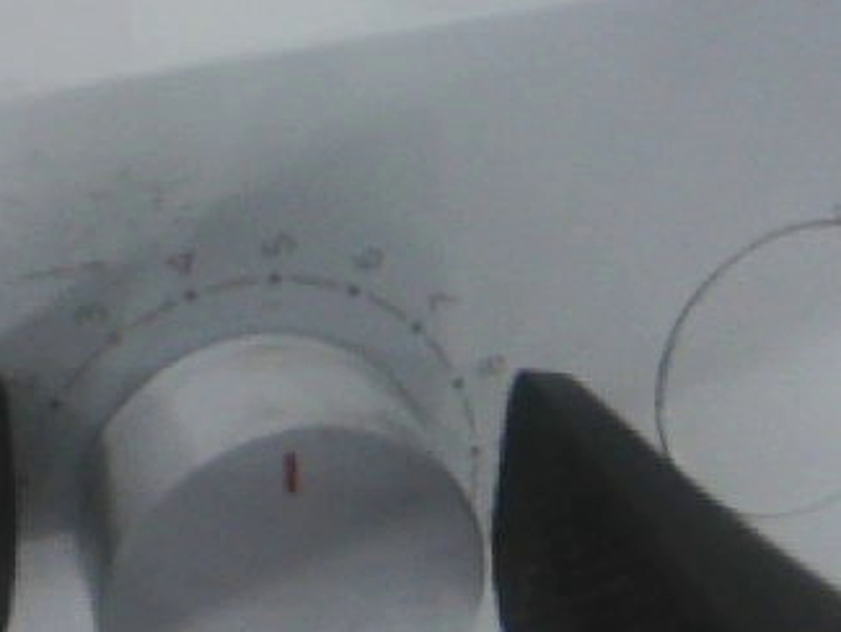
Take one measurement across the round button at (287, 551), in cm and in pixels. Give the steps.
Real size ≈ 3.5 cm
Endpoints: (102, 551), (480, 551)
Size in the image = 480 - 102 = 378 px
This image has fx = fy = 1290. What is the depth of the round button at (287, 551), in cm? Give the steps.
Distance from the camera = focal length · real size / size in the image = 1290 · 3.5 / 378 = 11.9 cm
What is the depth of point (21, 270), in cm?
12.0
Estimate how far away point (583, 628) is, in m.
0.100
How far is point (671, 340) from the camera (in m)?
0.138
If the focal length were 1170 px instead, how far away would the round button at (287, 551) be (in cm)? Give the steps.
Distance from the camera = focal length · real size / size in the image = 1170 · 3.5 / 378 = 10.8 cm
